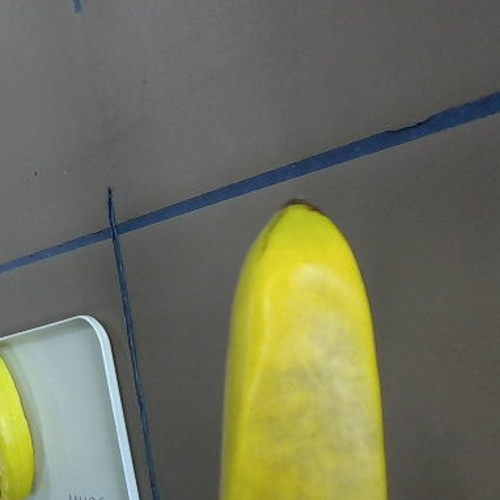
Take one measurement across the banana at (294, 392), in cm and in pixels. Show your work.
Real size: about 3.6 cm
Edge pixels: (225, 392), (378, 392)
Size in pixels = 378 - 225 = 153 px
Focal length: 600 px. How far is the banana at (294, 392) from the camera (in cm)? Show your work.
Depth = focal length * real size / size in pixels = 600 * 3.6 / 153 = 14.1 cm
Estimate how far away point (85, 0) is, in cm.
55.1
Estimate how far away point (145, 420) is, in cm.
54.4
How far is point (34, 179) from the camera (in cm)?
64.7
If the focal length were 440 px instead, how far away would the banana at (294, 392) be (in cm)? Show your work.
Depth = focal length * real size / size in pixels = 440 * 3.6 / 153 = 10.4 cm
